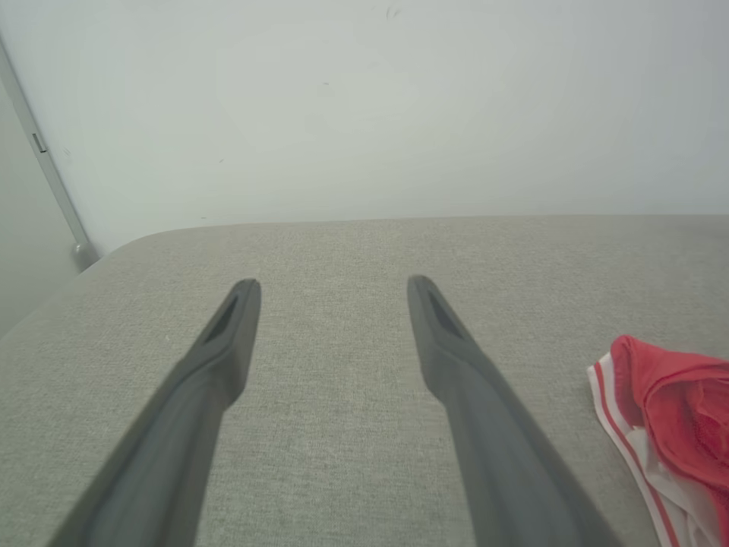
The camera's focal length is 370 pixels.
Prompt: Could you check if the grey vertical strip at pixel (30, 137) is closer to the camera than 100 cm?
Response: Yes

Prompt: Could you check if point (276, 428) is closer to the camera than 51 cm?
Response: Yes

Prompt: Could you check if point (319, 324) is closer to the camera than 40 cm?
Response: Yes

